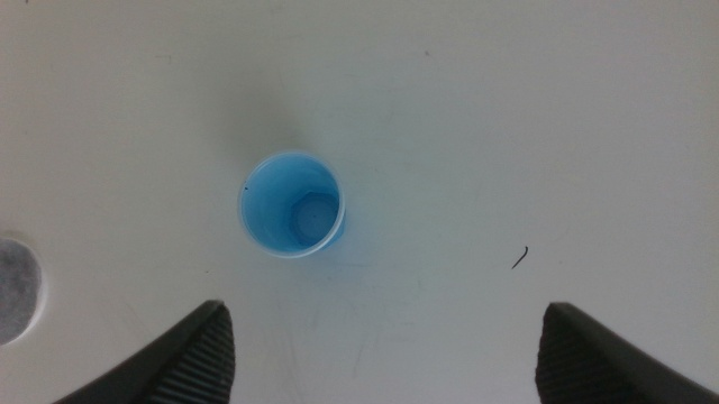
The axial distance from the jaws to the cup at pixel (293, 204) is 28.1 cm.
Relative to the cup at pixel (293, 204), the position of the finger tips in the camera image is lower.
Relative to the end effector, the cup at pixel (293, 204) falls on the left.
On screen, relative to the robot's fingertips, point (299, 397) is lower.
